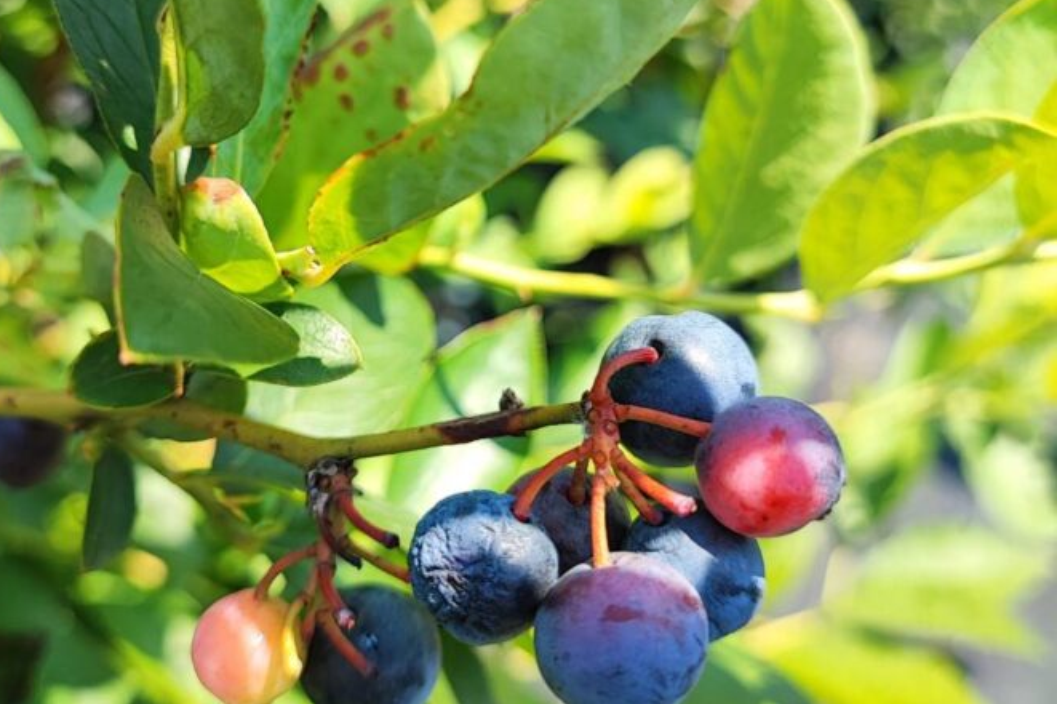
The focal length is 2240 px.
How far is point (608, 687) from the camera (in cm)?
20.8
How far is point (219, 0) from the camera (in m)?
0.180
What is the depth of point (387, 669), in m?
0.228
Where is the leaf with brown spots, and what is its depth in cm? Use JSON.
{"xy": [526, 85], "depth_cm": 19.4}
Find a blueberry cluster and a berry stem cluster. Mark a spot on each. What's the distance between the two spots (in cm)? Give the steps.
Blueberry cluster: at (651, 559), depth ≈ 21.4 cm
Berry stem cluster: at (614, 458), depth ≈ 21.2 cm
Gap across the image ≈ 1.1 cm
Depth gap = 21.4 - 21.2 = 0.2 cm
Straight-line distance = √(gap across the image² + depth gap²) = √(1.1² + 0.2²) = 1.1 cm
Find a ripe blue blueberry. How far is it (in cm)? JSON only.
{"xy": [622, 639], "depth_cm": 20.6}
